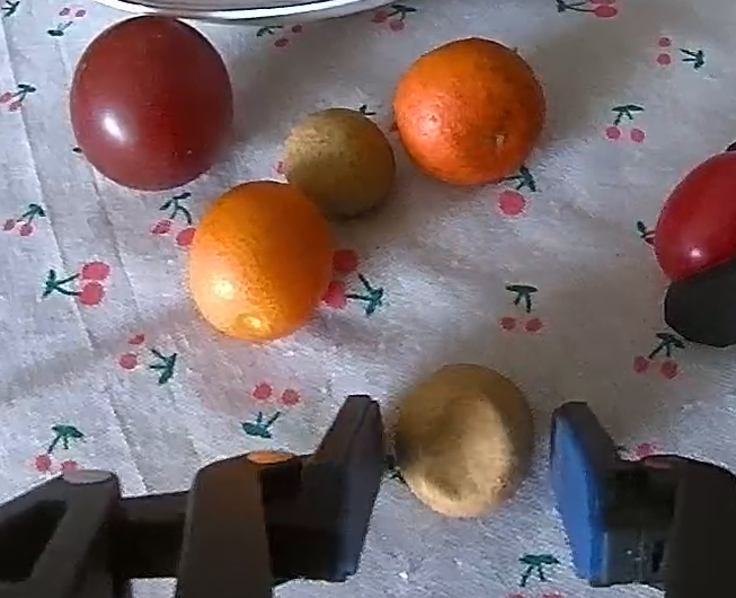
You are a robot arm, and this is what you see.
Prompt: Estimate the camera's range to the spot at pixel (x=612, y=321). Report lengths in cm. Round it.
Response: The spot at pixel (x=612, y=321) sits about 18cm away.

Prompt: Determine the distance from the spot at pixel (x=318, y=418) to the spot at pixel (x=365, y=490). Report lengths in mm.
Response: 51mm or so.

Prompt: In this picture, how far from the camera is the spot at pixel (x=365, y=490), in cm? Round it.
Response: 13cm.

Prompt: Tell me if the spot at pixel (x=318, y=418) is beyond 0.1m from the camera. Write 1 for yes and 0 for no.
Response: 1

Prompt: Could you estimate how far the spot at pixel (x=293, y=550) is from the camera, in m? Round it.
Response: Approximately 0.11m.

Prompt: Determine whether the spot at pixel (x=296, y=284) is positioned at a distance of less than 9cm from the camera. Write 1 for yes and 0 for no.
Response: 0

